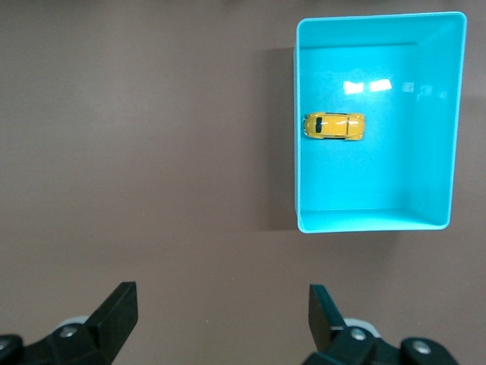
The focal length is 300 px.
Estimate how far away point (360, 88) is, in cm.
52.8
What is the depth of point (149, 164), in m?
0.561
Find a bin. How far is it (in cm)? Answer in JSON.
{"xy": [455, 122], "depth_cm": 41.3}
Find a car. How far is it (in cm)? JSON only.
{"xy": [334, 125], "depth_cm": 50.8}
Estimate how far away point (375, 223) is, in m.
0.483
